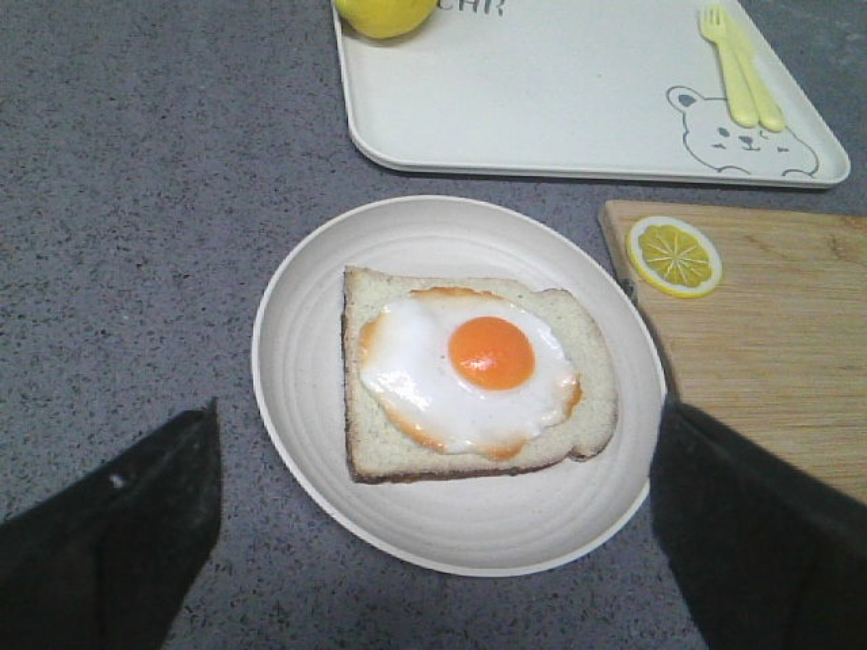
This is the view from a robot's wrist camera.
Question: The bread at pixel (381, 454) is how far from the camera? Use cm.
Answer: Approximately 28.5 cm.

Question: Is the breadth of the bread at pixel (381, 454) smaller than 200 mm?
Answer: yes

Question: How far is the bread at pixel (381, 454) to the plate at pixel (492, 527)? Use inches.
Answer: Estimated: 2.3 in.

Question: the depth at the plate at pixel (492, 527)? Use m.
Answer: The camera is 0.290 m from the plate at pixel (492, 527).

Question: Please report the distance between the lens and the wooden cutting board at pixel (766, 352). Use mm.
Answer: Depth: 368 mm.

